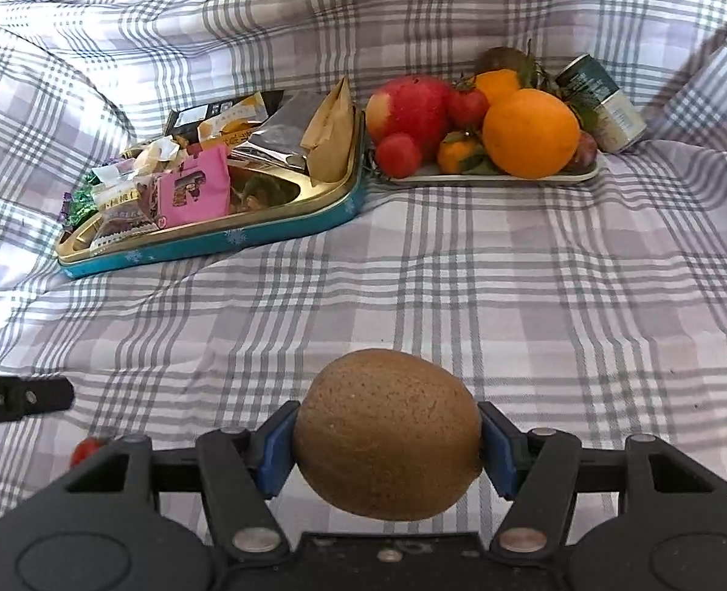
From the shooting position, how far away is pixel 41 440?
0.242 meters

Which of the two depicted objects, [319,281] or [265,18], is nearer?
[319,281]

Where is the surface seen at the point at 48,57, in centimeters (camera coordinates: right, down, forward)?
(-38.2, -28.4, 39.3)

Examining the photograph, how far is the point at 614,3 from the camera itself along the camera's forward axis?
0.301 metres

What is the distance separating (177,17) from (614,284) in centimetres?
42.4

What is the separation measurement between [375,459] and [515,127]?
0.856 ft

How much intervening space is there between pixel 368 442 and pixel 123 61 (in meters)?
0.529

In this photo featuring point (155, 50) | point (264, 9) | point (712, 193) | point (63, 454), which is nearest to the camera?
point (63, 454)

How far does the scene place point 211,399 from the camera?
0.247 metres

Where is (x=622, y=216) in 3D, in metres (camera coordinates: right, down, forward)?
(0.184, -0.057, 0.285)

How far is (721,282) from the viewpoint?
230 mm

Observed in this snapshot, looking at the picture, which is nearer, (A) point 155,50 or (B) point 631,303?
(B) point 631,303

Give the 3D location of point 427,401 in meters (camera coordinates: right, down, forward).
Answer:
(0.015, 0.026, 0.109)

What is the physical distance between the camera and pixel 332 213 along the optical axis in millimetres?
314

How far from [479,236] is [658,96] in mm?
258

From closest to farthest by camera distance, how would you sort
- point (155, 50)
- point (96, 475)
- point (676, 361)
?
point (96, 475)
point (676, 361)
point (155, 50)

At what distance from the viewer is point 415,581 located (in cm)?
4.9

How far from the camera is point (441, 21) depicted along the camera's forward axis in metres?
0.376

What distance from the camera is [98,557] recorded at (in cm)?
4.7

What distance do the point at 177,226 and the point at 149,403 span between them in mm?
146

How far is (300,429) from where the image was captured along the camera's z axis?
11.4 cm

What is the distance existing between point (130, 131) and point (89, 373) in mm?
342
